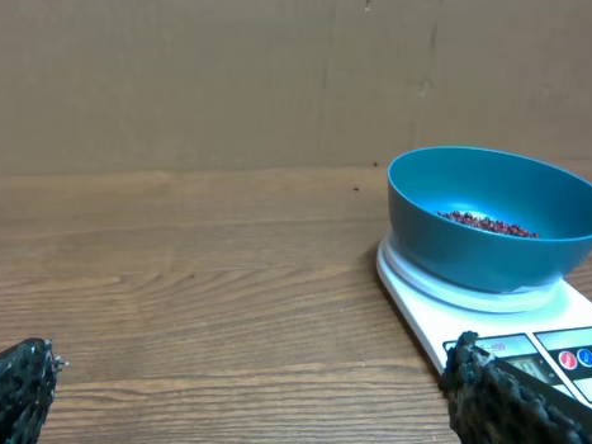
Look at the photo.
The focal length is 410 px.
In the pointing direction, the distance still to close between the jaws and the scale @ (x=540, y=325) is 172 mm.
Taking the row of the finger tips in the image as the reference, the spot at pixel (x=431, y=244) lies above it.
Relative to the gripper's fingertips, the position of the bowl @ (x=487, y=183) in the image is higher.
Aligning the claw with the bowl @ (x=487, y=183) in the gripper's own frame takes 229 mm right and 77 mm down.
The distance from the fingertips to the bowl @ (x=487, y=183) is 393 mm.
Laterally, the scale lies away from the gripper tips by 216 mm right.
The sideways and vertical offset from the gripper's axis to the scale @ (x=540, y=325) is 216 mm right and 138 mm down.
